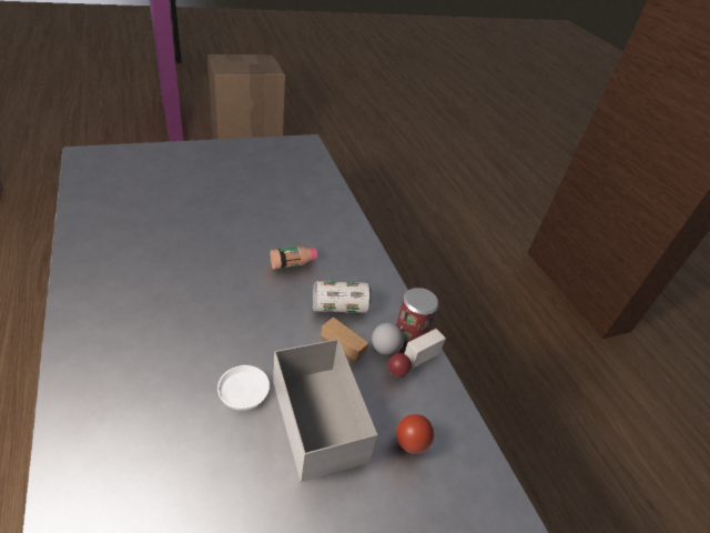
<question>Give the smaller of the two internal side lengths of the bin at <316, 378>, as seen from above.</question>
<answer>roughly 11.8cm</answer>
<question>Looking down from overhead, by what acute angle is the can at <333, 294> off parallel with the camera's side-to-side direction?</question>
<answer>roughly 5°</answer>
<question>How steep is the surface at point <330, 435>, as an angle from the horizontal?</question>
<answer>roughly 0°</answer>
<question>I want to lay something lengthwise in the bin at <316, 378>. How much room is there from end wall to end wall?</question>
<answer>roughly 19.8cm</answer>
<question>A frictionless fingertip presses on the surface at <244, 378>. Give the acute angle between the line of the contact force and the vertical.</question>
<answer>roughly 2°</answer>
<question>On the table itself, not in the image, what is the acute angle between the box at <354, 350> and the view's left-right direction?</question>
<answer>roughly 40°</answer>
